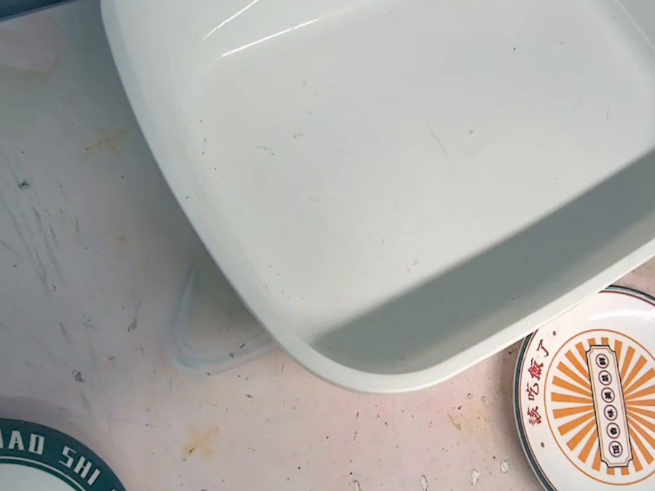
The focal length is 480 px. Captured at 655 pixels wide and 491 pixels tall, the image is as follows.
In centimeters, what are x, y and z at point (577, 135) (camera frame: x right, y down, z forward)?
(22.6, -9.3, 42.1)

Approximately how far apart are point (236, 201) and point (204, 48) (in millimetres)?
112

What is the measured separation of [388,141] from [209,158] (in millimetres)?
135

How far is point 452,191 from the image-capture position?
1.282 feet

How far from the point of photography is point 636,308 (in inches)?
13.63

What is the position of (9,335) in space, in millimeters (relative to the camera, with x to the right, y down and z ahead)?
(-193, 56, 345)

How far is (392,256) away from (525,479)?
0.595ft

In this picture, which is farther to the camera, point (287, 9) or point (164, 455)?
point (287, 9)

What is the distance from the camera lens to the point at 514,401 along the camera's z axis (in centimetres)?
31.1

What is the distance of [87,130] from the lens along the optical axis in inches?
16.08

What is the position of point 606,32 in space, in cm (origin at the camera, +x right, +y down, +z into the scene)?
(27.5, -19.5, 46.8)

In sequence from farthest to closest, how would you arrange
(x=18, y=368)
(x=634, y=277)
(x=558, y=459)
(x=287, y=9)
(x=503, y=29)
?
(x=503, y=29) → (x=287, y=9) → (x=634, y=277) → (x=18, y=368) → (x=558, y=459)

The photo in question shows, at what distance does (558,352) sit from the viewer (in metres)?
0.339

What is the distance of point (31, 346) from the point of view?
34.2 cm

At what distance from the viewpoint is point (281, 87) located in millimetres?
418

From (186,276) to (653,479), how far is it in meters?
0.367

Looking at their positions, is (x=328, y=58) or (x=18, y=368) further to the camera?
(x=328, y=58)

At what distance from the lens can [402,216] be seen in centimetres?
37.8

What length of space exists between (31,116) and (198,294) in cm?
17.2

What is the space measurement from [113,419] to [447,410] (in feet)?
0.707

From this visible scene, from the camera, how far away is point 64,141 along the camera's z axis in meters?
0.405

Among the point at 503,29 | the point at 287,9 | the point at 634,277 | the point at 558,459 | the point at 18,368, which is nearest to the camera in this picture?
the point at 558,459

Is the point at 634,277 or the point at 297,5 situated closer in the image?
the point at 634,277
